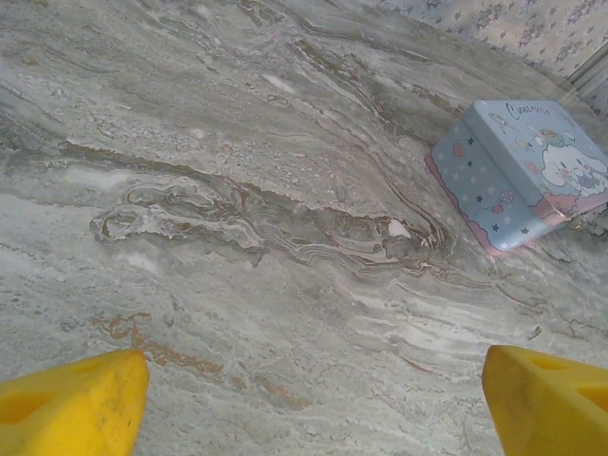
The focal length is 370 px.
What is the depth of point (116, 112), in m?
0.265
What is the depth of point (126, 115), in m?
0.267
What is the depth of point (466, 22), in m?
0.655
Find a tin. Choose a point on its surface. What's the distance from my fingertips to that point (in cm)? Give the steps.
Where the fingertips would meet: pixel (313, 368), depth: about 9.3 cm
Tin: pixel (521, 171), depth: about 30.7 cm
Forward = object depth - fingertip depth = 30.7 - 9.3 = 21.4 cm
Right of the fingertips: about 17.5 cm
Down from the fingertips: about -8.3 cm
Total distance = sqrt(forward^2 + right^2 + down^2) = sqrt(21.4^2 + 17.5^2 + (-8.3)^2) = 28.9 cm
